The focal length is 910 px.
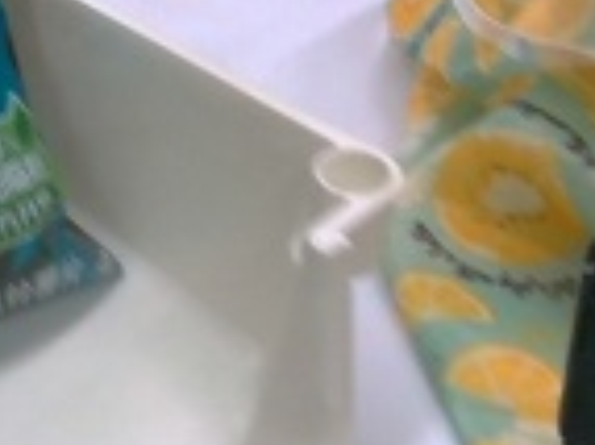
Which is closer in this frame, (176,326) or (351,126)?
(176,326)

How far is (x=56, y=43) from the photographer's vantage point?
0.869 feet

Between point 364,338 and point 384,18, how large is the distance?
0.20 m

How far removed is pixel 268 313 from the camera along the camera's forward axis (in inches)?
9.96

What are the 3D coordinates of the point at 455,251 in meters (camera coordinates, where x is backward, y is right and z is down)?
(-0.284, 0.045, 0.009)

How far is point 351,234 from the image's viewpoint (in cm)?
19.2

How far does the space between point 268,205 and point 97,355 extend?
0.231 ft

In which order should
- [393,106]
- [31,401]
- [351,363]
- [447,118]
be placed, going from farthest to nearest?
[393,106]
[447,118]
[31,401]
[351,363]

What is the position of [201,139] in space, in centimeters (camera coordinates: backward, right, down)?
(-24.0, -2.6, -2.2)

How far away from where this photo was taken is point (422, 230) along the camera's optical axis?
0.940 feet

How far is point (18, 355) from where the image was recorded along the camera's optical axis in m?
0.25

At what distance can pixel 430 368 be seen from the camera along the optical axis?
10.46 inches

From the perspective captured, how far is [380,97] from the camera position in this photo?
37.8 cm

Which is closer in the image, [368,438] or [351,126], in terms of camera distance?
[368,438]

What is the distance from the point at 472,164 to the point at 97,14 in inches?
4.72

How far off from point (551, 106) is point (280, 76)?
5.34 inches

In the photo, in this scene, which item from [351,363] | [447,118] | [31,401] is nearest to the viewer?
[351,363]

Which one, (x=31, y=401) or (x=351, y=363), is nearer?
(x=351, y=363)

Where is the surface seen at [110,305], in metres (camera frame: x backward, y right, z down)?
(-0.272, -0.058, 0.026)

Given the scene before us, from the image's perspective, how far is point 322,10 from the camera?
0.43 metres

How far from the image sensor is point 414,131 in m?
0.33

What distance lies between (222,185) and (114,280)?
0.06 metres

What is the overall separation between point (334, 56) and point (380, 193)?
21.0 centimetres
